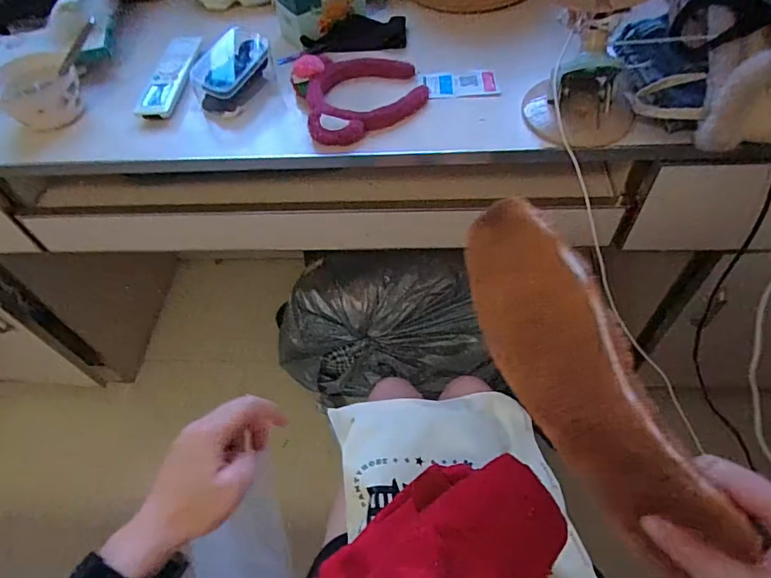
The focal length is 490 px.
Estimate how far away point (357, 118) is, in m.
0.631
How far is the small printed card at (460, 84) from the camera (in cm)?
66.1
